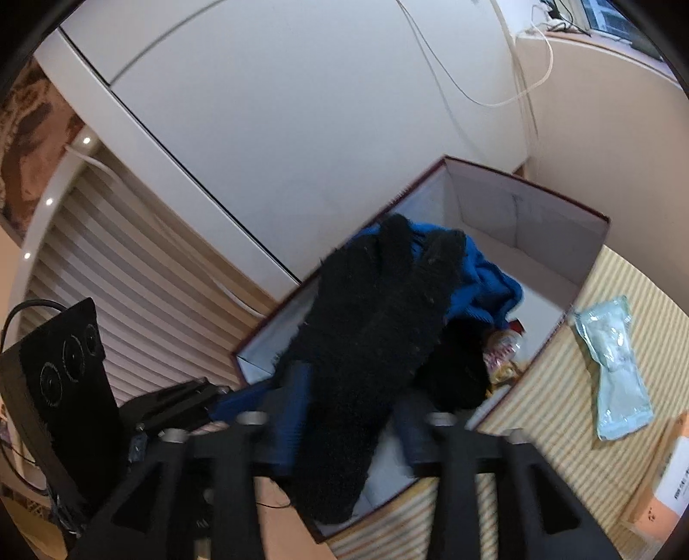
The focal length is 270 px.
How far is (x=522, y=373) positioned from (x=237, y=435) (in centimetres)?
21.9

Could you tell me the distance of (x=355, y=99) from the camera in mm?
249

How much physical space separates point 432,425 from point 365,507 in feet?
0.60

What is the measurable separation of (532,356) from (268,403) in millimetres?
220

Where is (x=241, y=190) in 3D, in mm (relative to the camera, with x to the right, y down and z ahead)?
(-112, -120, 258)

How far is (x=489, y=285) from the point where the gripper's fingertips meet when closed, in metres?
0.14

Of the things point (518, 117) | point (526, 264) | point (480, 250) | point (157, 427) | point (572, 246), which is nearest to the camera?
point (157, 427)

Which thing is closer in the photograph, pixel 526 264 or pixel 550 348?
pixel 550 348

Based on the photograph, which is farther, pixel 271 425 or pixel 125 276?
pixel 125 276

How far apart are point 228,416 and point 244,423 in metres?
0.07

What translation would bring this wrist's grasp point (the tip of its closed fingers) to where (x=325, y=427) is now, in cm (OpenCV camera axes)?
(-1.0, 2.0, -1.9)

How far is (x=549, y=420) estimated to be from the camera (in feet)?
0.52

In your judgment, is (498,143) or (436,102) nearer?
(436,102)

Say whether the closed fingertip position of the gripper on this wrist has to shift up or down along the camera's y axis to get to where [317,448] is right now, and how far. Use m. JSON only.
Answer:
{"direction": "down", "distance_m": 0.029}

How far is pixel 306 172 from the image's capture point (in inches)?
11.06

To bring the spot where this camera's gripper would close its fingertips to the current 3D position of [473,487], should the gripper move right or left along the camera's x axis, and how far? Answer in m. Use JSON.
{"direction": "right", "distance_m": 0.032}

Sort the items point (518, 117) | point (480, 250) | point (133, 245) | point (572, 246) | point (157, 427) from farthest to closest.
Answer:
point (518, 117) → point (133, 245) → point (480, 250) → point (572, 246) → point (157, 427)

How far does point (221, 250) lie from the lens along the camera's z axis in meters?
0.28

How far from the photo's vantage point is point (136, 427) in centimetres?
11.1

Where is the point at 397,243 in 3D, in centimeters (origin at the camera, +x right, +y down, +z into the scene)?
(3.6, -4.0, 18.1)

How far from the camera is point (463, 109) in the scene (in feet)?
1.03

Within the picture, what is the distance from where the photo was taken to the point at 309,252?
13.65 inches

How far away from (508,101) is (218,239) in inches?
22.13

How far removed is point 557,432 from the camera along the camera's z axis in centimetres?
14.9

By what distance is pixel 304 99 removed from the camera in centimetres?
22.6

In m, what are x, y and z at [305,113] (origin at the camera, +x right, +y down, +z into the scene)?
(-0.043, -0.205, 0.237)

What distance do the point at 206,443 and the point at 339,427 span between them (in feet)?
0.20
